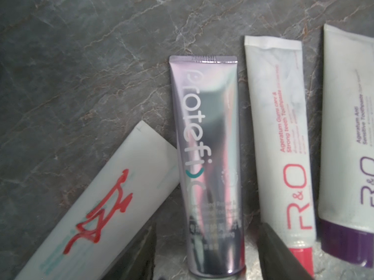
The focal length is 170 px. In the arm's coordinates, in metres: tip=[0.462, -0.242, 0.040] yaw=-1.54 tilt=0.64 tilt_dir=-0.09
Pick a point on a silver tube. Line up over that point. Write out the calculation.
Silver tube: pixel (208, 154)
Spot straight below the gripper: (205, 237)
Offset right in the image ≈ 0.002 m
Offset up in the image ≈ 0.046 m
Image right, in the arm's axes = (cos(yaw), sin(yaw)) = (cos(-1.54), sin(-1.54)) = (0.031, -1.000)
Image up, in the arm's axes = (-sin(yaw), cos(yaw)) = (1.000, 0.031)
Move = offset right · image right + offset up · image up = 0.002 · (0.031, -1.000) + 0.046 · (1.000, 0.031) = (0.046, -0.001) m
New position = tip + move = (0.462, -0.242) + (0.046, -0.001) = (0.508, -0.243) m
Length of the move = √(0.046² + (-0.001)²) = 0.046 m
Lined up before the move (within 0.02 m)? 0.046 ≥ 0.02, so no
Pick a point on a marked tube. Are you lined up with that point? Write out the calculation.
Marked tube: pixel (111, 194)
Spot straight below the gripper: (205, 237)
Offset right in the image ≈ -0.058 m
Offset up in the image ≈ 0.023 m
Image right, in the arm's axes = (cos(yaw), sin(yaw)) = (cos(-1.54), sin(-1.54)) = (0.031, -1.000)
Image up, in the arm's axes = (-sin(yaw), cos(yaw)) = (1.000, 0.031)
Move = offset right · image right + offset up · image up = -0.058 · (0.031, -1.000) + 0.023 · (1.000, 0.031) = (0.021, 0.059) m
New position = tip + move = (0.462, -0.242) + (0.021, 0.059) = (0.483, -0.183) m
Length of the move = √(0.021² + 0.059²) = 0.063 m
Lined up (within 0.02 m)? 0.063 ≥ 0.02, so no
